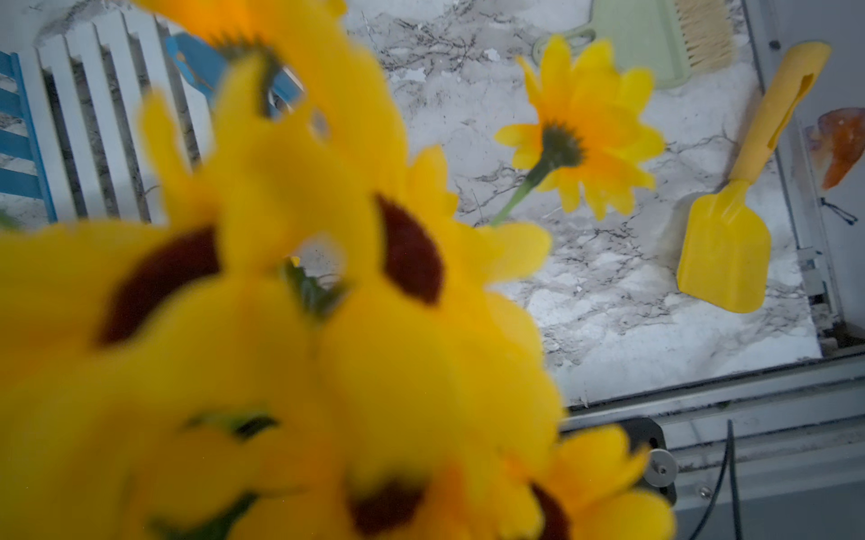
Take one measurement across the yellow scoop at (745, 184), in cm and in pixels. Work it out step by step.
Physical span: about 17.9 cm
Edges: (713, 304), (775, 74)
Span in the image = sqrt((775 - 713)^2 + (304 - 74)^2) = 238 px
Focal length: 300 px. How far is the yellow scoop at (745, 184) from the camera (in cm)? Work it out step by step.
Distance = focal length * physical span / span in the image = 300 * 17.9 / 238 = 22.6 cm
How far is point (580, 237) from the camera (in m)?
0.270
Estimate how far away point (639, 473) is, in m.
0.252
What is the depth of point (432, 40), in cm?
28.2
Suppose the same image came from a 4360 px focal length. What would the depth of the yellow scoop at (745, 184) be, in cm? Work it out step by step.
Distance = focal length * physical span / span in the image = 4360 * 17.9 / 238 = 327.9 cm
